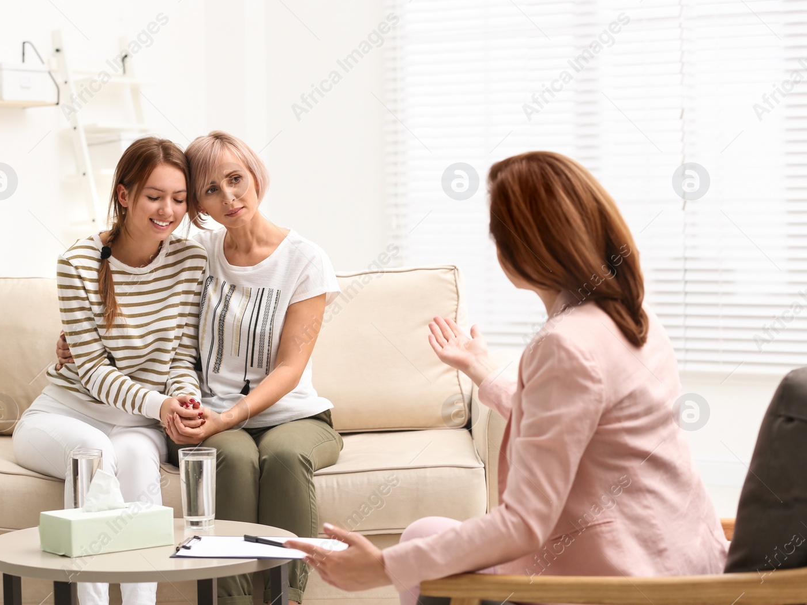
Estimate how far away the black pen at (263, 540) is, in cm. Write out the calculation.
Edge pixels: (243, 537), (284, 544)
Actual span across the line of sight ≈ 9.0 cm
Span in pixels = √((284 - 243)² + (544 - 537)²) = 42 px
Focal length ≈ 2370 px
Depth = focal length · actual span / span in pixels = 2370 · 9.0 / 42 = 507.9 cm
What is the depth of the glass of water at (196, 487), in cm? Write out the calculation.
Edge pixels: (196, 446), (196, 529)
Actual span across the line of sight ≈ 18.3 cm
Span in pixels = 529 - 446 = 83 px
Depth = focal length · actual span / span in pixels = 2370 · 18.3 / 83 = 522.5 cm
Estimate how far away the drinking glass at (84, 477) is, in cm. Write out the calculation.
Edge pixels: (80, 448), (80, 508)
Actual span across the line of sight ≈ 13.2 cm
Span in pixels = 508 - 448 = 60 px
Depth = focal length · actual span / span in pixels = 2370 · 13.2 / 60 = 521.4 cm
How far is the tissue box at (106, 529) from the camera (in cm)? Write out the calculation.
Edge pixels: (39, 536), (173, 522)
Actual span across the line of sight ≈ 29.4 cm
Span in pixels = √((173 - 39)² + (536 - 522)²) = 135 px
Depth = focal length · actual span / span in pixels = 2370 · 29.4 / 135 = 516.1 cm
